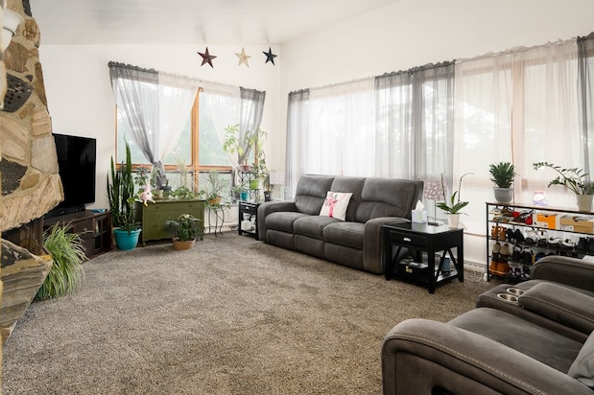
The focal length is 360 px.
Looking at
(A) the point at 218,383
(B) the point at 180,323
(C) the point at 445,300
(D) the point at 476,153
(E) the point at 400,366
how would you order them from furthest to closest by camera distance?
1. (D) the point at 476,153
2. (C) the point at 445,300
3. (B) the point at 180,323
4. (A) the point at 218,383
5. (E) the point at 400,366

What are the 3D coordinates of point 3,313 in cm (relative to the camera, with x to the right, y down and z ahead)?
(-174, 69, 214)

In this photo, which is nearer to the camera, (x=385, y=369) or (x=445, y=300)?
(x=385, y=369)

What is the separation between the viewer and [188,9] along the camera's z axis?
406 cm

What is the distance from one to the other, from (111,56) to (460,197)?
16.0ft

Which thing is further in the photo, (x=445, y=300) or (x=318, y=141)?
(x=318, y=141)

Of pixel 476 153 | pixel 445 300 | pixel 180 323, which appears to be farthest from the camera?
pixel 476 153

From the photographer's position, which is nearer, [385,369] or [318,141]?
[385,369]

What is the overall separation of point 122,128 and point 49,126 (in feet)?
8.68

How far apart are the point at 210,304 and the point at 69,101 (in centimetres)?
347

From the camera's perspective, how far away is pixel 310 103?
5990 mm

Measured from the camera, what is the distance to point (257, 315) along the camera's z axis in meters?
2.66

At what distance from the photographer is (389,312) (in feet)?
8.97

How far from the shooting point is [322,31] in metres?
5.76

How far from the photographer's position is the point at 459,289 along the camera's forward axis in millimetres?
3323

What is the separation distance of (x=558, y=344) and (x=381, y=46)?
14.5 feet

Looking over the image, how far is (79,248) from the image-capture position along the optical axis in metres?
4.12

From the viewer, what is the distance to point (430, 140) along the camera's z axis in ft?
14.1

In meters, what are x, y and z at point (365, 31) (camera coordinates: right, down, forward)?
(0.97, -2.38, 5.09)

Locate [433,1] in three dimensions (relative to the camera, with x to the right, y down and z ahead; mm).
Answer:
(1640, -2359, 4277)

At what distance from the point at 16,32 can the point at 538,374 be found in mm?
3412

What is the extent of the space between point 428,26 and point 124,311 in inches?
175

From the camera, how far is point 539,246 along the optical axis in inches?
128
